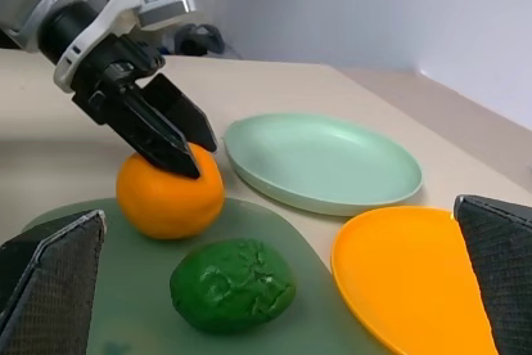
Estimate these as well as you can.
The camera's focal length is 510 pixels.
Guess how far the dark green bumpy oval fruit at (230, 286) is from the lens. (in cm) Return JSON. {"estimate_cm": 26.5}
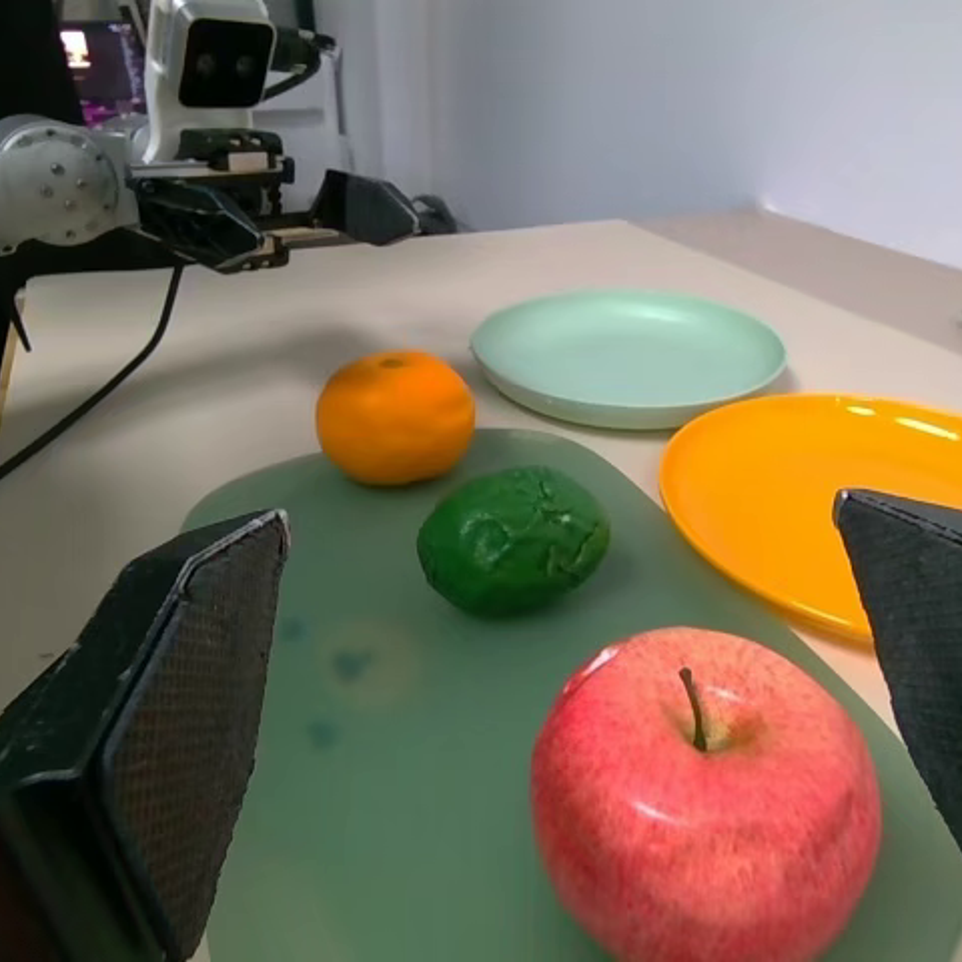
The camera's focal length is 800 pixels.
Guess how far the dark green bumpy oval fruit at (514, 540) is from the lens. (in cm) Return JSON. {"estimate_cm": 27.0}
